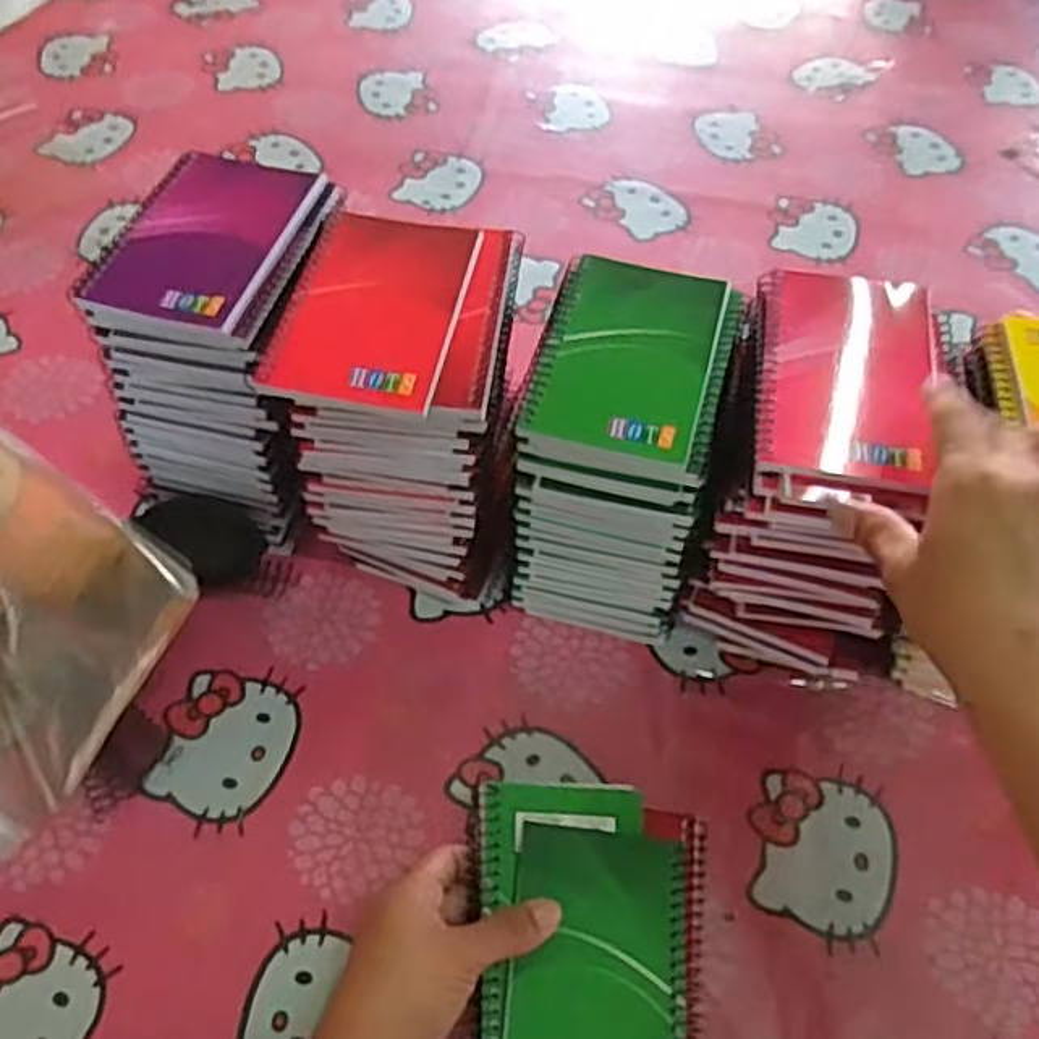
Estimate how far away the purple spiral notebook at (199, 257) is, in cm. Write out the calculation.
Endpoints: (75, 301), (327, 178)
Physical size ≈ 14.8 cm
Apparent size = sqrt((327 - 75)^2 + (301 - 178)^2) = 280 px
Focal length ≈ 930 px
Depth = focal length * physical size / apparent size = 930 * 14.8 / 280 = 49.2 cm
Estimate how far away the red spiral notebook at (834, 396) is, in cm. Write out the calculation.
Endpoints: (844, 275), (844, 490)
Physical size ≈ 10.3 cm
Apparent size = 490 - 275 = 215 px
Depth = focal length * physical size / apparent size = 930 * 10.3 / 215 = 44.6 cm
